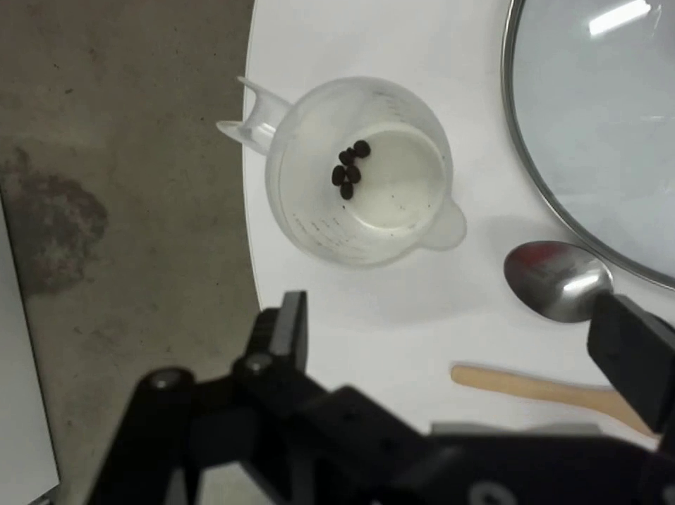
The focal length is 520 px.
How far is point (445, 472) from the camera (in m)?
0.076
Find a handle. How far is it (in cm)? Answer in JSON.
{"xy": [253, 132], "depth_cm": 33.1}
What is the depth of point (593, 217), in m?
0.278
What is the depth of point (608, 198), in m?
0.275
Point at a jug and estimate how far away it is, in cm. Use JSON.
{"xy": [400, 217], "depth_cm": 31.2}
